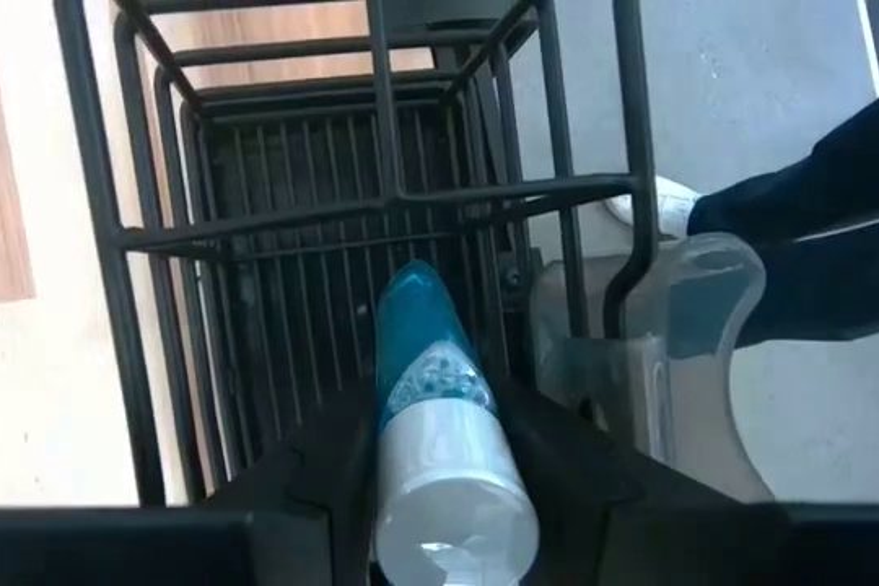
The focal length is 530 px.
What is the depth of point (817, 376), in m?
1.18
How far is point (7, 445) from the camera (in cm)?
15.4
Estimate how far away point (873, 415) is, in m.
1.21
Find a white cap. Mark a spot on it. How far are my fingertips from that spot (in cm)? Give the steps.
Where the fingertips would meet: at (436, 390), depth ≈ 11.0 cm
White cap: at (458, 531), depth ≈ 7.1 cm
Ahead = object depth - fingertip depth = 7.1 - 11.0 = -3.9 cm
Right of the fingertips ≈ -0.1 cm
Down from the fingertips ≈ 1.2 cm
Straight-line distance = sqrt(ahead^2 + right^2 + down^2) = sqrt((-3.9)^2 + (-0.1)^2 + 1.2^2) = 4.1 cm
